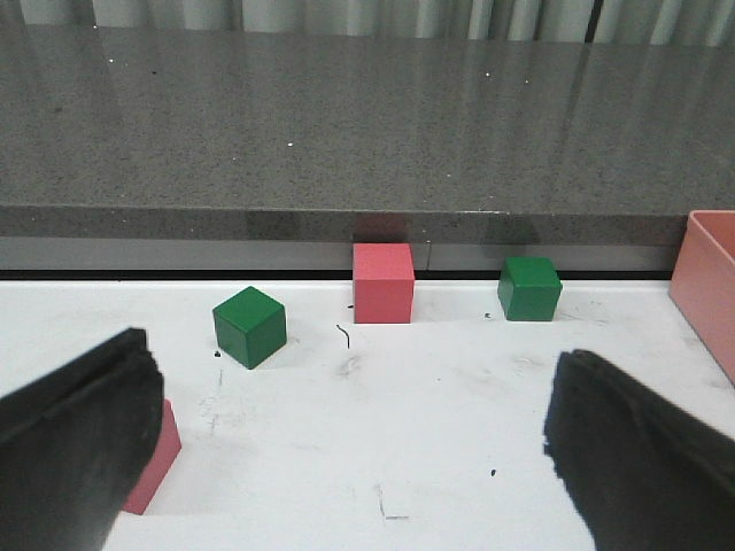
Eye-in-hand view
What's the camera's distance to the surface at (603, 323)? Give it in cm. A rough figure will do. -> About 59 centimeters
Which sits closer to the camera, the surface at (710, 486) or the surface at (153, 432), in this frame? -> The surface at (710, 486)
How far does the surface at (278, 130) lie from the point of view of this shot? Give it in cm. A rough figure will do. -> About 73 centimeters
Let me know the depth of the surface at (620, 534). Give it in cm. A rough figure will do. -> About 8 centimeters
